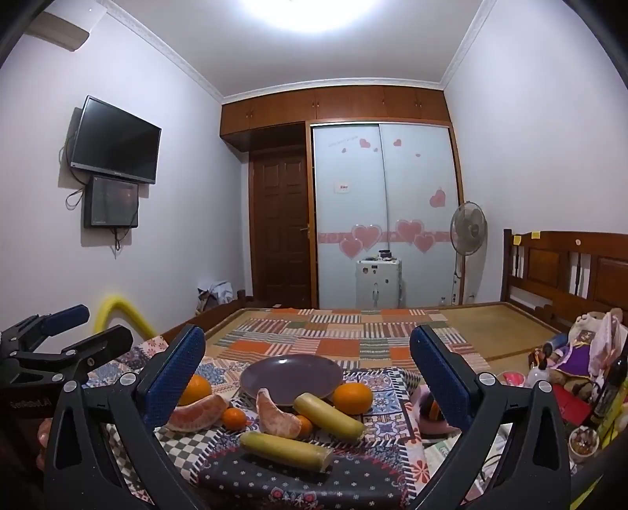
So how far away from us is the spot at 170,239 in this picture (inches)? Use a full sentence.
The spot at 170,239 has a depth from the camera of 67.6 in.
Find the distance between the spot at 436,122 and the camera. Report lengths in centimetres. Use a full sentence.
The z-distance from the camera to the spot at 436,122 is 196.9 cm.
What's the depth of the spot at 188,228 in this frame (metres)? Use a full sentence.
The estimated depth of the spot at 188,228 from the camera is 1.959 m.
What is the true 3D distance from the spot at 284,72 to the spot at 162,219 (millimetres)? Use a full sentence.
The spot at 284,72 and the spot at 162,219 are 1870 mm apart.
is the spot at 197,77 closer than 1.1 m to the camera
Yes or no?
no
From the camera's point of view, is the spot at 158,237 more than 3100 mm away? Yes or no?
no
